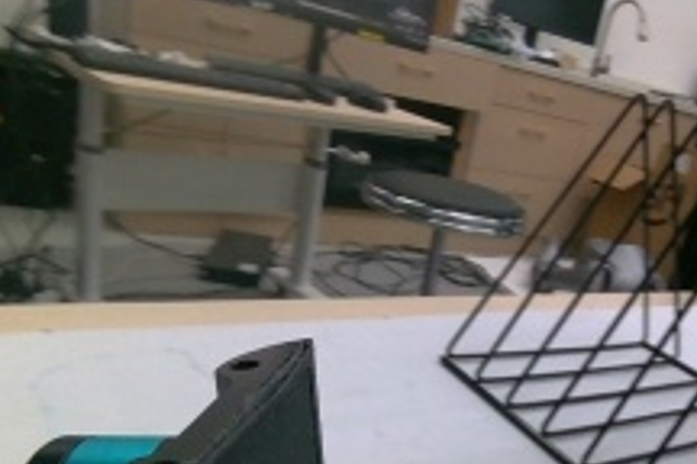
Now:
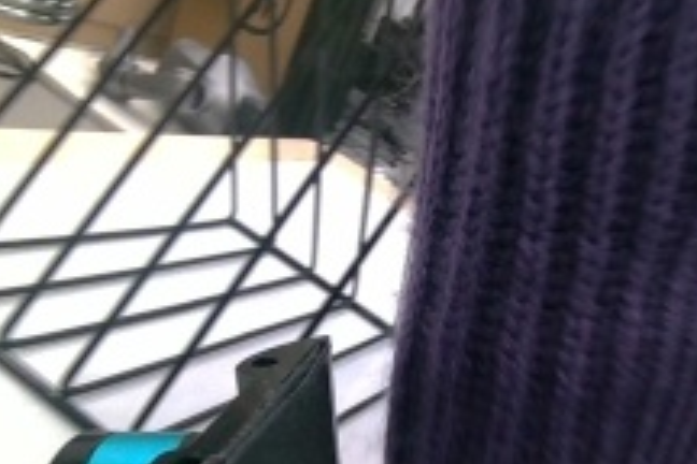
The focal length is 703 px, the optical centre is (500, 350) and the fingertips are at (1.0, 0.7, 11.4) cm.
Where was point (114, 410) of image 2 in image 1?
[572, 450]
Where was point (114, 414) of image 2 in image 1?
[572, 451]
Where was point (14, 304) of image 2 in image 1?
[511, 385]
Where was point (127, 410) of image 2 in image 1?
[578, 451]
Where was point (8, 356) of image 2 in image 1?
[511, 413]
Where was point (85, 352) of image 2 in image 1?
[550, 415]
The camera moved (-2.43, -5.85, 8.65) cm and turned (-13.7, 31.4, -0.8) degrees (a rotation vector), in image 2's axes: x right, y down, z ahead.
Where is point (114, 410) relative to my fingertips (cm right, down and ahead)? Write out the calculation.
Same point in image 1: (572, 450)
Lens distortion: small
With the camera's turn undone = (572, 450) rotated by (13.7, -31.4, 0.8) degrees = (162, 276)
Parallax in y = 276 − 410 = -134 px
Pixels from centre = 276 − 350 = -74 px
Depth = (focal length × move down − pixels from centre × move ahead) ÷ parallax = (703 × (-5.85) − (-74) × 8.65) ÷ (-134) = (-4112.55 − (-640.1)) ÷ (-134) = -3472.45 ÷ (-134) = 25.9 cm
Right of the camera ≈ -14.4 cm
Down from the camera ≈ 2.2 cm
Offset = (right, down, depth) − fingertips = (-14.4, 2.2, 25.9) − (1.0, 0.7, 11.4) = (-15.4, 1.5, 14.5) cm
Would closing now pinch that exact spot? no
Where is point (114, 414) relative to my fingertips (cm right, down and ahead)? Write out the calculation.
Same point in image 1: (572, 451)
Lens distortion: small
With the camera's turn undone = (572, 451) rotated by (13.7, -31.4, 0.8) degrees = (162, 277)
Parallax in y = 277 − 414 = -137 px
Pixels from centre = 277 − 350 = -73 px
Depth = (focal length × move down − pixels from centre × move ahead) ÷ parallax = (703 × (-5.85) − (-73) × 8.65) ÷ (-137) = (-4112.55 − (-631.45)) ÷ (-137) = -3481.1 ÷ (-137) = 25.4 cm
Right of the camera ≈ -14.1 cm
Down from the camera ≈ 2.3 cm
Offset = (right, down, depth) − fingertips = (-14.1, 2.3, 25.4) − (1.0, 0.7, 11.4) = (-15.1, 1.6, 14.0) cm
Would closing now pinch that exact spot? no
